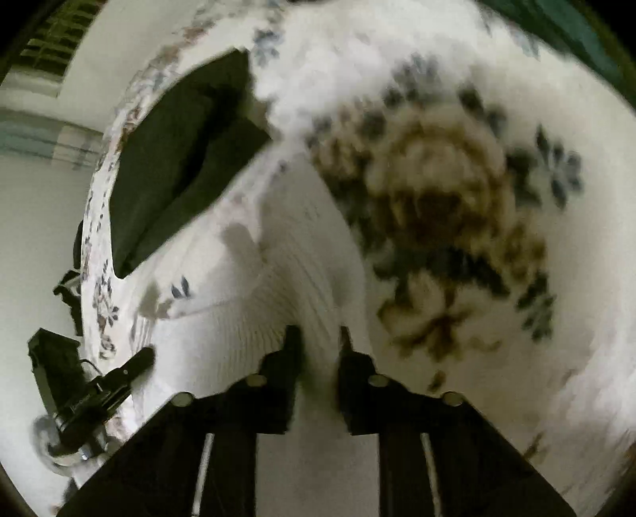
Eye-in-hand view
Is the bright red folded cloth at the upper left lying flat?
The folded cloth at the upper left isn't bright red; it is a very dark, greenish black.
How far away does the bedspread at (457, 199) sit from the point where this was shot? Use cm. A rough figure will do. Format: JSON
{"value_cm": 14}
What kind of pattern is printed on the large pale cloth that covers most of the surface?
It has a floral pattern, with brownish blooms and dark leaves.
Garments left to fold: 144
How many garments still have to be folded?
There are 144 garments left to fold.
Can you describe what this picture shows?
A black two-fingered gripper is at a piece of white ribbed fabric on a flower-patterned cover, with a dark folded cloth nearby and another black mechanical device at the left.
